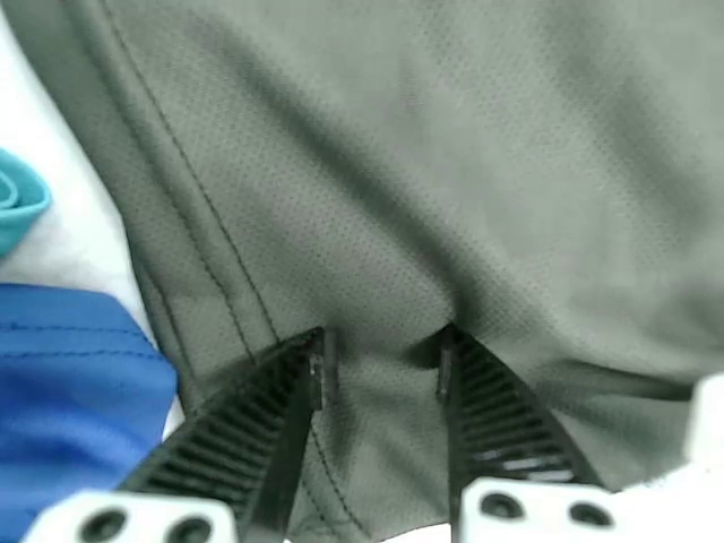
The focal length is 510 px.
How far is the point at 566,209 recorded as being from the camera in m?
0.126

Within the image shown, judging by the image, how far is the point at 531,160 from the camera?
4.78 inches

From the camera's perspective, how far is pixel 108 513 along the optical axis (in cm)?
7.2

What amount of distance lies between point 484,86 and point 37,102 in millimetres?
97

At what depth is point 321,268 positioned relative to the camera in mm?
119

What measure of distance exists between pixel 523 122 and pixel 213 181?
71 mm

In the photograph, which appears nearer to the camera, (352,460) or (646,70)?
(646,70)

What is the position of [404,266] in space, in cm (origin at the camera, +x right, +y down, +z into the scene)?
(1.0, -0.1, 12.2)

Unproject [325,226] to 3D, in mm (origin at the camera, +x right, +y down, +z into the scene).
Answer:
(-8, -10, 115)

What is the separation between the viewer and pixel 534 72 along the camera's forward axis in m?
0.115

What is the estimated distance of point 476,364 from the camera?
110 mm

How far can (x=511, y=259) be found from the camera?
123 mm

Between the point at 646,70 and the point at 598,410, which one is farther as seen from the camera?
the point at 598,410

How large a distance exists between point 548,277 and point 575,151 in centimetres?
3.1

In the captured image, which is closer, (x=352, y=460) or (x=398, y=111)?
(x=398, y=111)

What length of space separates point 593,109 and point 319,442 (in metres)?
0.110

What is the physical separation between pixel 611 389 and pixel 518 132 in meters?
0.081

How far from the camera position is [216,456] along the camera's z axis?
87mm

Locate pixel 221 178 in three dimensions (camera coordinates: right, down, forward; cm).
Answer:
(-3.0, -2.0, 10.9)

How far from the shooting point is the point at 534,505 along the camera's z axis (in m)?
0.072

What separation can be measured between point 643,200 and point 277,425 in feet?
0.336
